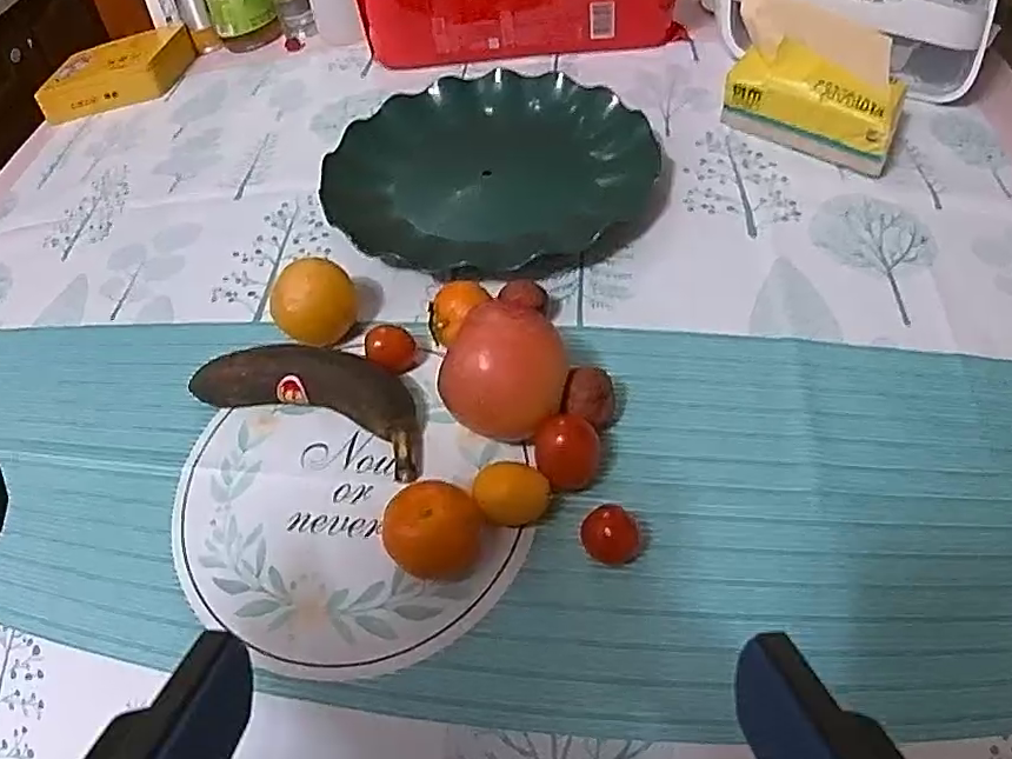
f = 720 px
For a two-finger grasp, how wide is the large pink apple? (in cm) Roughly is fine.
=> 6 centimetres
Pick the farther one: the large pink apple or the dark green scalloped plate.
=> The dark green scalloped plate
Give me the range from the camera to the dark overripe banana. (in cm) Roughly is fine.
=> 38 centimetres
